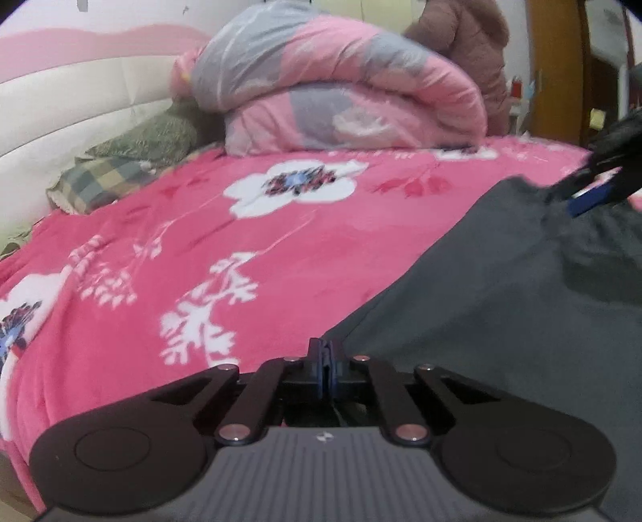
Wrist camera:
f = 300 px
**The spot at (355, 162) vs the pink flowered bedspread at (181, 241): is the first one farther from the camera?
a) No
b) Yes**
b) Yes

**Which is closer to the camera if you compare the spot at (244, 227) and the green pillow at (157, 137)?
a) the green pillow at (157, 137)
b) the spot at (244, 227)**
b) the spot at (244, 227)

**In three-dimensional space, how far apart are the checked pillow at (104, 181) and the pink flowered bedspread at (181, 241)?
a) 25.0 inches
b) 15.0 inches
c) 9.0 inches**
b) 15.0 inches

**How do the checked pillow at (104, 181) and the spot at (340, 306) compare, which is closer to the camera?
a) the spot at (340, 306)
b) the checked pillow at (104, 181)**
a) the spot at (340, 306)

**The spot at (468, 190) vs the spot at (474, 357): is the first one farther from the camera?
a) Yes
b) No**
a) Yes

